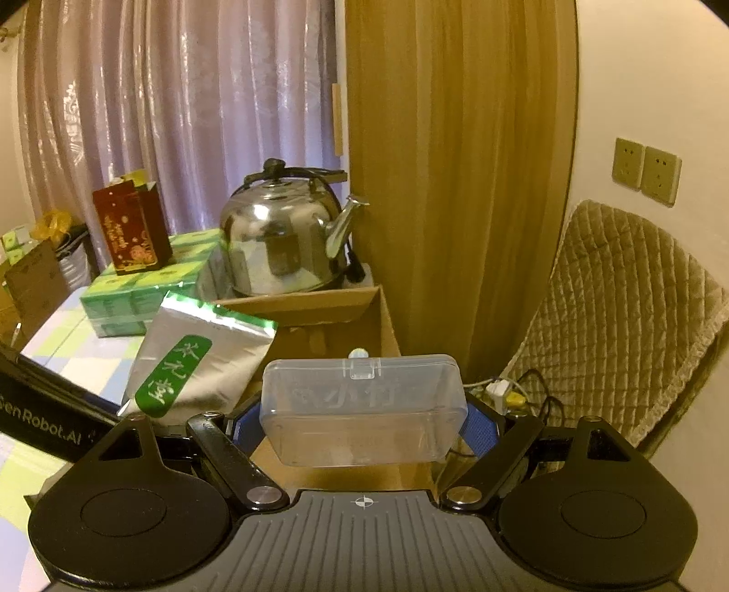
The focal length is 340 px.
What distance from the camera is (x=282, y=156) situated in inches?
51.80

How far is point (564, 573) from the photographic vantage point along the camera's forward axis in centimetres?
3.3

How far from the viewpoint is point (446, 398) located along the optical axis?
117 mm

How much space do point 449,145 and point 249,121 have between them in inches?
40.13

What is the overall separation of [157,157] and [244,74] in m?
0.519

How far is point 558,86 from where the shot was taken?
1.677ft

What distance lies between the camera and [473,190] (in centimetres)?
64.3

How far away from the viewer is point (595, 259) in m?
0.526

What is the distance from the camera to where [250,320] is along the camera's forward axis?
7.88 inches

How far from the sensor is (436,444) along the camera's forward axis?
125 millimetres

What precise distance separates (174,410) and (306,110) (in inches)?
54.31

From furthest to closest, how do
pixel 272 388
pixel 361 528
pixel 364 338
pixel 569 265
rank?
pixel 569 265
pixel 364 338
pixel 272 388
pixel 361 528

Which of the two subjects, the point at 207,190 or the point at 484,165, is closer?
the point at 484,165

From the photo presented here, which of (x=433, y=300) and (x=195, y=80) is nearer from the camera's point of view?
(x=433, y=300)

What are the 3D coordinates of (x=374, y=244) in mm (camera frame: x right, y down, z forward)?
(24, -146, 696)

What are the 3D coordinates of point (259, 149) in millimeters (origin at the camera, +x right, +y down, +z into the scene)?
(-435, -703, 1284)

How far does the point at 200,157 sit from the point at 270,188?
3.385ft

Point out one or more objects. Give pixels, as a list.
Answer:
- clear plastic case (364,407)
